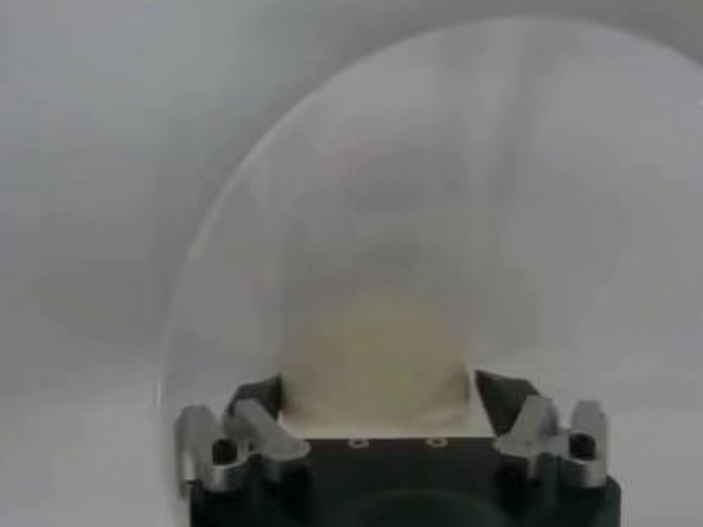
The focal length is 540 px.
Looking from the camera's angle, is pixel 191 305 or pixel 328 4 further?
pixel 328 4

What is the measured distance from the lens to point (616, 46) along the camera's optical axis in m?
0.227

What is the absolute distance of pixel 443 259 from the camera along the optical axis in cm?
23.8

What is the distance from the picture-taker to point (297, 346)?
23.4 centimetres

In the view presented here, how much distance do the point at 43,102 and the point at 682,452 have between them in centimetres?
33.1

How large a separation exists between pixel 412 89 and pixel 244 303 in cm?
11.0

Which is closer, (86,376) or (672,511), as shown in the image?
(86,376)

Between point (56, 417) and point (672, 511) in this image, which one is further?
point (672, 511)

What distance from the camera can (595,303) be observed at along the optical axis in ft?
0.818

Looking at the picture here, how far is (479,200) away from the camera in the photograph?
0.236m

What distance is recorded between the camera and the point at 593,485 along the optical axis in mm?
147

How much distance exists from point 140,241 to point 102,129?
0.162 ft

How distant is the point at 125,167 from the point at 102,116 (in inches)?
0.91

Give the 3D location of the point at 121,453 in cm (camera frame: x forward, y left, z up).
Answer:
(23.5, 10.0, -8.2)

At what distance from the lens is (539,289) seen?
0.806ft

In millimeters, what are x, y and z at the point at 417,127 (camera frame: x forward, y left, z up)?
(224, -27, 56)

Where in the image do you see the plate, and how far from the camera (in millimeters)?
(651, 198), 244 millimeters

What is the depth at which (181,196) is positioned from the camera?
0.764 ft
